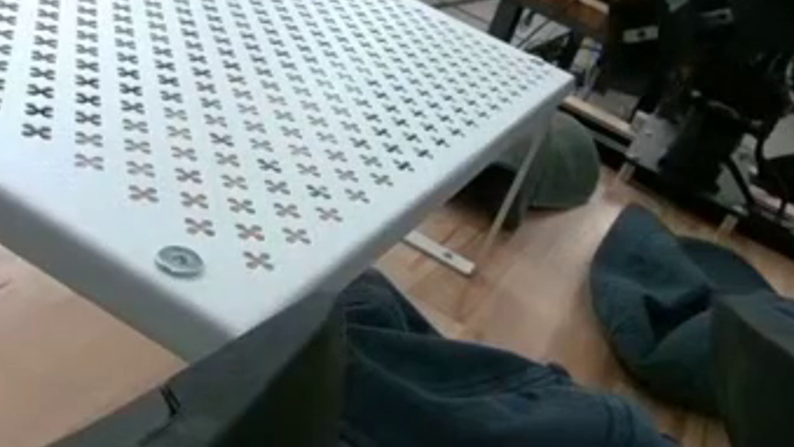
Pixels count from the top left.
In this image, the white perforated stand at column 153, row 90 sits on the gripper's left.
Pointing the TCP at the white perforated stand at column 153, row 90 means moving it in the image up.
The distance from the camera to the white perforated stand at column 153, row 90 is 21 centimetres.
